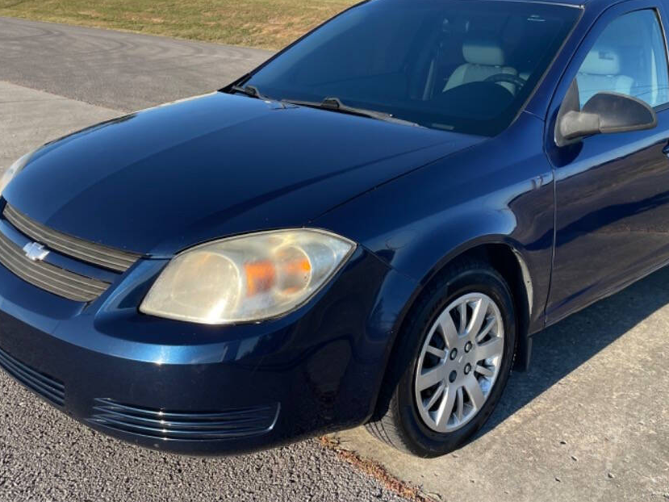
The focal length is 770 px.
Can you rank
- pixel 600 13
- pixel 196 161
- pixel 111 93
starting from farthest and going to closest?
pixel 111 93 → pixel 600 13 → pixel 196 161

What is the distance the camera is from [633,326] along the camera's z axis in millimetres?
3939

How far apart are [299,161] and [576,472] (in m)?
1.48

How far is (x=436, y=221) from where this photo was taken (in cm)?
252

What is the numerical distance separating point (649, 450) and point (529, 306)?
0.69 meters

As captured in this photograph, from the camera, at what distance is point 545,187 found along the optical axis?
2.91 meters

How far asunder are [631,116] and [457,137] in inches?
28.3

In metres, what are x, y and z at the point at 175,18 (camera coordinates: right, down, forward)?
(-5.67, -8.35, 27.98)

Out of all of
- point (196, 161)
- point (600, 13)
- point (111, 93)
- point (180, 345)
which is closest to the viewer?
point (180, 345)

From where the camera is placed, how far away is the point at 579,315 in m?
4.05

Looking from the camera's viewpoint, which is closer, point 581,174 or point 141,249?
point 141,249

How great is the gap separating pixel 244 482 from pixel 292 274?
856mm

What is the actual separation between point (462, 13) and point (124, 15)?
28.6 meters

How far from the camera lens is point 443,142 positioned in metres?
2.84

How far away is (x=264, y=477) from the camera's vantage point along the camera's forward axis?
8.95ft

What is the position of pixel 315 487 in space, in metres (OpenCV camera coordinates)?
(-0.06, 0.81, 2.68)

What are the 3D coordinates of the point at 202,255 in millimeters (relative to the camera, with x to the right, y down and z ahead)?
(-387, 12, 2314)

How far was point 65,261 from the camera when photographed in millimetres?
2533

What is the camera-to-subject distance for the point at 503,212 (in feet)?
8.97

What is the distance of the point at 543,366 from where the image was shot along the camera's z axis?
3.49m

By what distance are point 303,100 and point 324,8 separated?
81.1 ft

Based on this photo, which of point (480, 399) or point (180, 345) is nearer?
point (180, 345)
